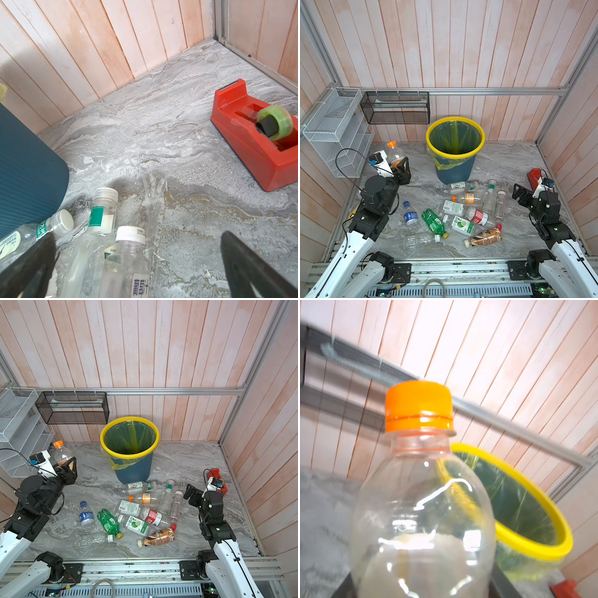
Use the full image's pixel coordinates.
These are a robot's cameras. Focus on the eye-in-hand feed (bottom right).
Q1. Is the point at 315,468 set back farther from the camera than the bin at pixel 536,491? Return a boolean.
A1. true

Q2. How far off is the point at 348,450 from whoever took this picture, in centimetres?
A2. 53.5 centimetres

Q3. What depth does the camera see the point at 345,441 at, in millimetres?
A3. 520 millimetres

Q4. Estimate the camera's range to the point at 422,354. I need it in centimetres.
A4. 47.8 centimetres

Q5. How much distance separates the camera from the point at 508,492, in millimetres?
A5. 462 millimetres

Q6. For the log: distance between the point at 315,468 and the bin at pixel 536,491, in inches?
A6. 26.3 inches

